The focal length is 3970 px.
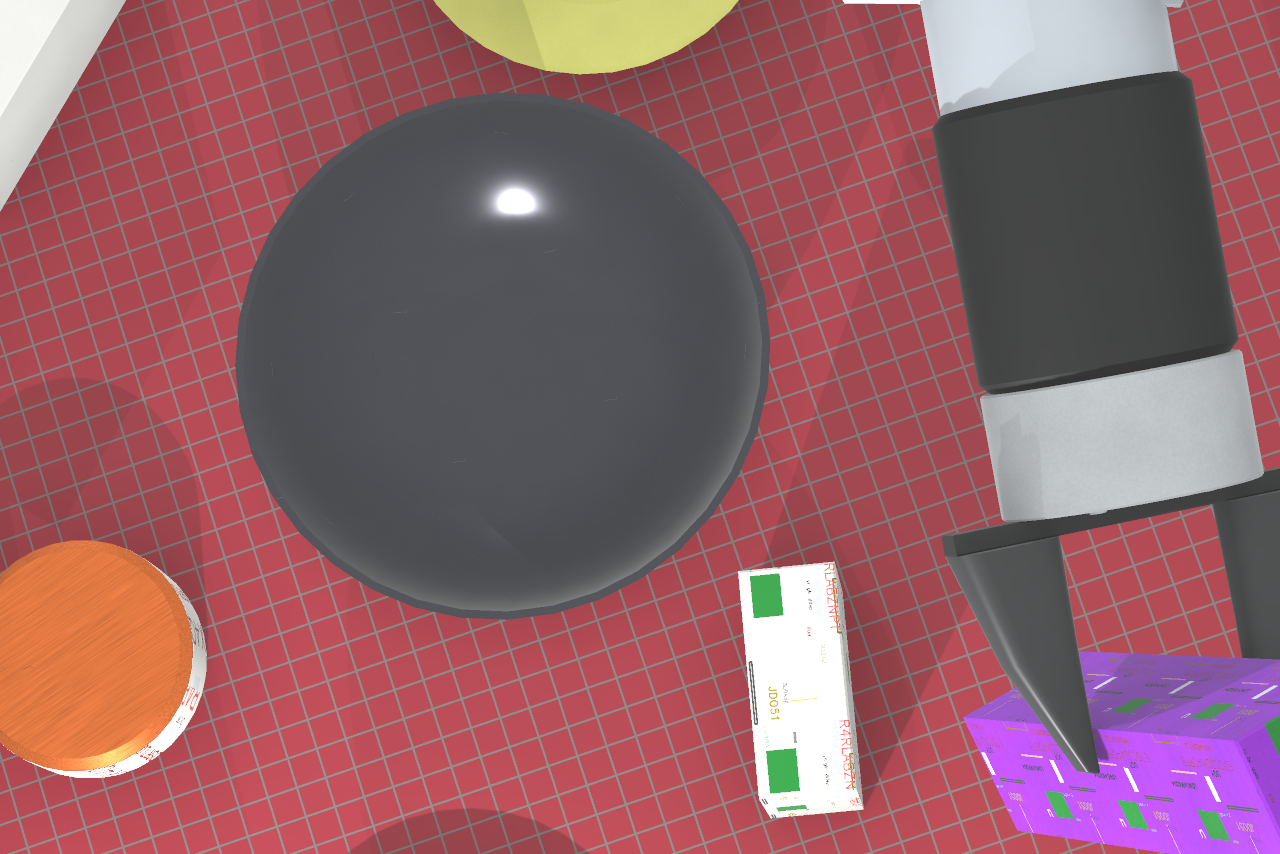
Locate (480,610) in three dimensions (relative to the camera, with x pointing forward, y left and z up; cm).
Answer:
(141.0, 5.7, -6.5)

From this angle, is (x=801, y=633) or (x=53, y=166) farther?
(x=53, y=166)

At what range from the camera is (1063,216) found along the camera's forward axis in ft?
3.552

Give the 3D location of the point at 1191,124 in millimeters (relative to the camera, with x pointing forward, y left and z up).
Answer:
(1100, -153, 84)

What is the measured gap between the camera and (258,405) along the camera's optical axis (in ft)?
4.725

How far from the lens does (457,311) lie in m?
1.490

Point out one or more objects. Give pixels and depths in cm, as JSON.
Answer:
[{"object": "can", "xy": [95, 659], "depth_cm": 144.5}, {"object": "bowl", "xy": [502, 356], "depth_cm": 148.5}]

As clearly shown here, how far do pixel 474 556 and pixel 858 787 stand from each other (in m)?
0.168

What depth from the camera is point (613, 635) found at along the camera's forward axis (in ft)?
4.808

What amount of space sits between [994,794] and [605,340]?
0.727ft

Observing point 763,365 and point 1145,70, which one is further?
point 763,365

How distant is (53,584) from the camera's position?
1.452m

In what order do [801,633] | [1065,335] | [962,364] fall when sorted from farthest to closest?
[962,364]
[801,633]
[1065,335]

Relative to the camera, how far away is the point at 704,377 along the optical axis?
1460 mm

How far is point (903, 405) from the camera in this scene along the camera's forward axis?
1.472 metres

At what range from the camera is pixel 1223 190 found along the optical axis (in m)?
1.477

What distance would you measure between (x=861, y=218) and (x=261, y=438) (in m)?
0.240

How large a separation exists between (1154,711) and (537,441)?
0.429 m
